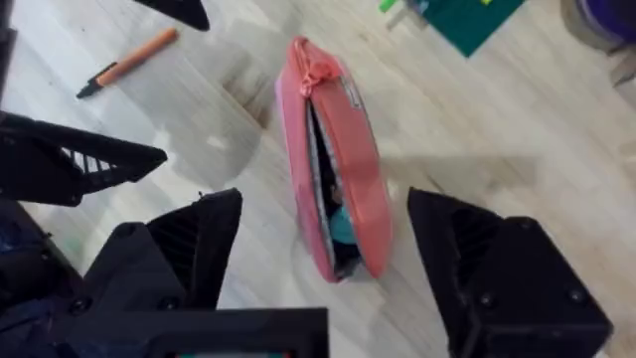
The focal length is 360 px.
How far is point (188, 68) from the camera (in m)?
0.419
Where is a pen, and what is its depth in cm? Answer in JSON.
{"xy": [117, 69], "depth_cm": 42.4}
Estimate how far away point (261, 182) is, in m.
0.406
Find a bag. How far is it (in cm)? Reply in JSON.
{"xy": [334, 158], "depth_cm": 30.0}
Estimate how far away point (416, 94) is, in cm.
37.9
